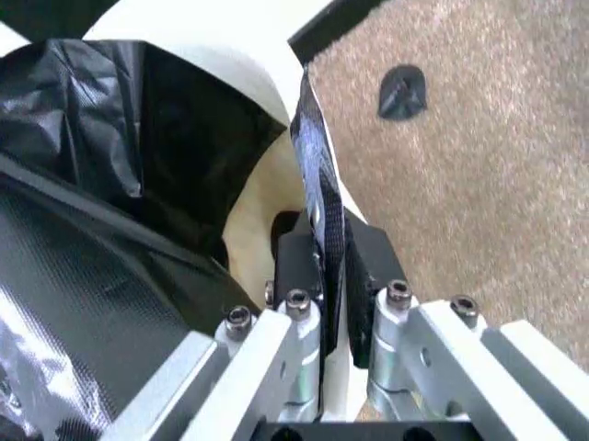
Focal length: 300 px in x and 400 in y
<question>What depth would a depth sensor at the camera report for point (519,104) in centimetres? Roughly is fine.</question>
<answer>35 cm</answer>
<question>Which one is closer up, point (414,249) or point (361,28)?</question>
<answer>point (414,249)</answer>
<question>Depth of point (386,281) from the viewer in centimetres? Roughly is fine.</question>
<answer>9 cm</answer>
<question>need distance point (386,281) to point (327,107)
Measure in centimetres. Roughly is fine.</question>
<answer>39 cm</answer>
<question>what is distance of point (305,318) to the camera
Measure in centimetres. Roughly is fine.</question>
<answer>9 cm</answer>
<question>In this picture, how far from the camera is point (327,107) in centimetres? Roughly is fine.</question>
<answer>45 cm</answer>
<question>distance from camera to point (398,286) in centimetres? Roughly is fine.</question>
<answer>9 cm</answer>
<question>Estimate how far point (305,318) lies from point (519,104) in the physical scene. Measure in centimetres. Roughly is fine.</question>
<answer>39 cm</answer>
